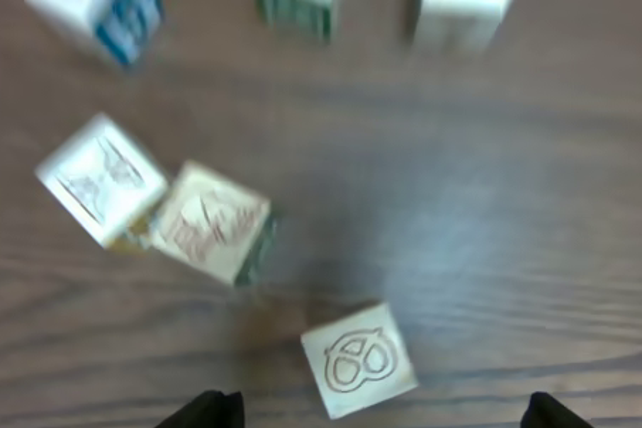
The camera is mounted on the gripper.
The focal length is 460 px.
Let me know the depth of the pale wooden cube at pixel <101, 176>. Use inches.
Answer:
6 inches
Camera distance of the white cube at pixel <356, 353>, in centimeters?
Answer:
15 centimeters
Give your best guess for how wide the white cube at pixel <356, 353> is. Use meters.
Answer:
0.03 meters
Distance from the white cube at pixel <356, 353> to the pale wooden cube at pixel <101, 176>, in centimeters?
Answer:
10 centimeters
